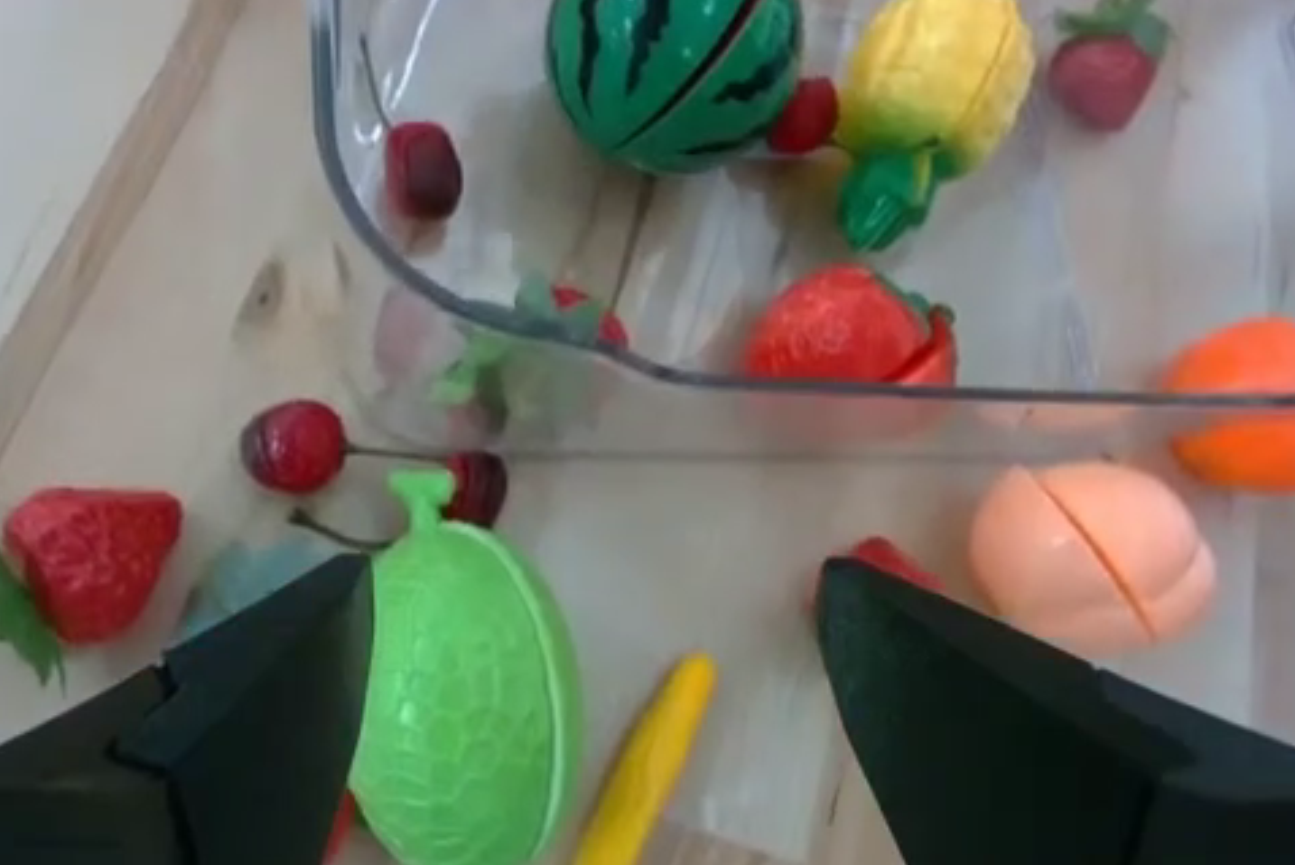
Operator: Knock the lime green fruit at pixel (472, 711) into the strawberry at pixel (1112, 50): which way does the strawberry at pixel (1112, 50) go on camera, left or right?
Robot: Right
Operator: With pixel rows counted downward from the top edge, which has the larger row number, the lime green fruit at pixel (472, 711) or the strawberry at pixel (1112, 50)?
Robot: The lime green fruit
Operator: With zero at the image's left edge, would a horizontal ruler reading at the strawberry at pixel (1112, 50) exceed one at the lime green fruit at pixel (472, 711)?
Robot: Yes
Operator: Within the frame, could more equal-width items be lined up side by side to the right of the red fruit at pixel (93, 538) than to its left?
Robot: Yes
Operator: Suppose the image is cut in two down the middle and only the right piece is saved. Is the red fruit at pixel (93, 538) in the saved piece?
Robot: No
